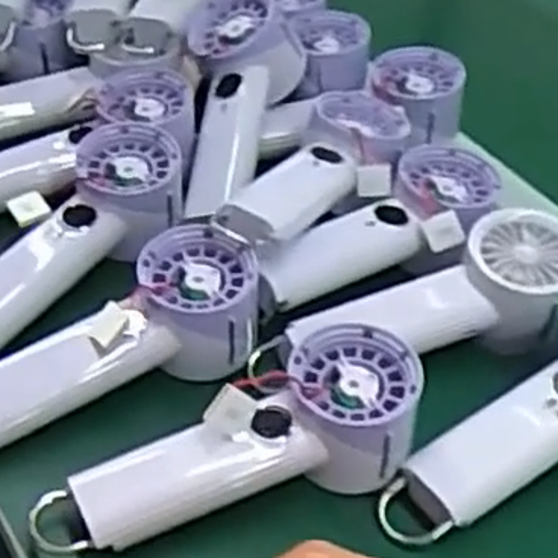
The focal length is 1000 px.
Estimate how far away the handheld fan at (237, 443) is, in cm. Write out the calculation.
Endpoints: (52, 553), (409, 344)
Actual size: about 19.7 cm
Size in the image = sqrt((409 - 52)^2 + (553 - 344)^2) = 414 px
Depth = focal length * actual size / size in the image = 1000 * 19.7 / 414 = 47.6 cm
